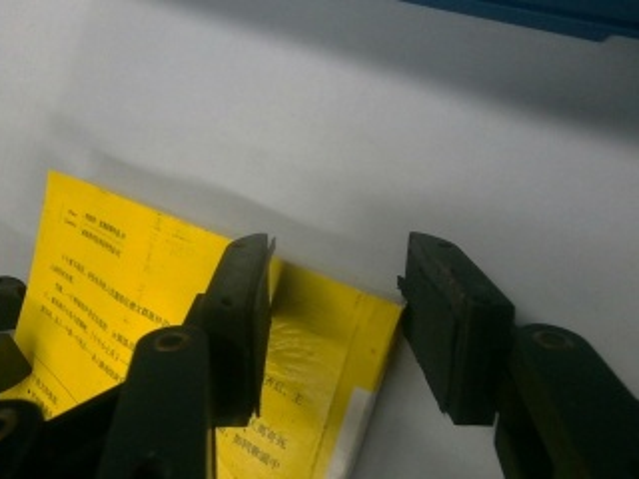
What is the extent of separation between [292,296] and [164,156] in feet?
0.26

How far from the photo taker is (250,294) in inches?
2.93

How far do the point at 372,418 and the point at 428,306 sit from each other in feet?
0.16

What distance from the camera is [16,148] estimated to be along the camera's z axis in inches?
8.37

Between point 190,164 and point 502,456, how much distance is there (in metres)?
0.13

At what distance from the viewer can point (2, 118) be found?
0.22m

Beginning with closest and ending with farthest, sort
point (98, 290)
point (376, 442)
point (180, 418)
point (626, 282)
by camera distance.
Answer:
point (180, 418) → point (626, 282) → point (376, 442) → point (98, 290)

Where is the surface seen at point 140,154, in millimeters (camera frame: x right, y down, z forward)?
(-70, -33, 167)

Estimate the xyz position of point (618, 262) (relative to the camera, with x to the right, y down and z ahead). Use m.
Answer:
(0.062, 0.005, 0.093)

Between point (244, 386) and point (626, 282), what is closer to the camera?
point (244, 386)

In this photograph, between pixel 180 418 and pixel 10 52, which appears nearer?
pixel 180 418

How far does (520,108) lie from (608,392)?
0.07 metres

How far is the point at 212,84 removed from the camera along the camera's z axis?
15.2cm

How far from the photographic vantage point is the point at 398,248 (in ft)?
0.38

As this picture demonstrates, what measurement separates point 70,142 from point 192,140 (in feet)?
0.25

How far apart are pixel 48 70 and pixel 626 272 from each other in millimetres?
243

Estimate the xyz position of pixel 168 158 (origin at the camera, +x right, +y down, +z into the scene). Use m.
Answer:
(-0.056, -0.030, 0.159)

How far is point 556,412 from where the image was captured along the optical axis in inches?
2.18

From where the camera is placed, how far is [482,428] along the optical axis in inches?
4.01

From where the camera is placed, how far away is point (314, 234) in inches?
5.02

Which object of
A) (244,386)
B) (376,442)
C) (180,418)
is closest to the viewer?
(180,418)

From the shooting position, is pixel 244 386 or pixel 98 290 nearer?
pixel 244 386

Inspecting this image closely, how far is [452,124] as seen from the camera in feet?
0.36
